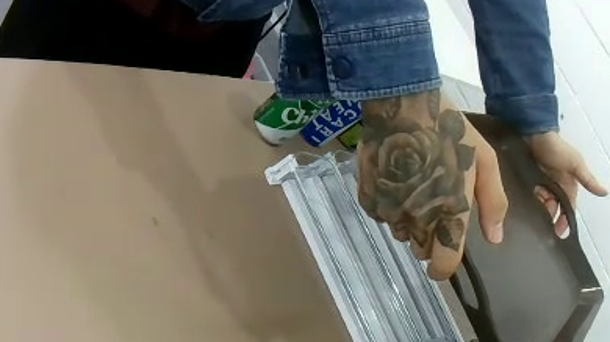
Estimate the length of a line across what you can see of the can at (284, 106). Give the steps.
Real span ≈ 4.6 cm
Edge pixels: (275, 96), (302, 126)
Span in the image = sqrt((302 - 275)^2 + (126 - 96)^2) = 40 px
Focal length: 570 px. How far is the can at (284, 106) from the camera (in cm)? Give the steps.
Distance = focal length * real span / span in the image = 570 * 4.6 / 40 = 65.5 cm
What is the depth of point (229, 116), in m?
0.609
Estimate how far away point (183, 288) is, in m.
0.469
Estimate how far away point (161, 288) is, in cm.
45.2
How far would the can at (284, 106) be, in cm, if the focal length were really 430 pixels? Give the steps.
Distance = focal length * real span / span in the image = 430 * 4.6 / 40 = 49.4 cm
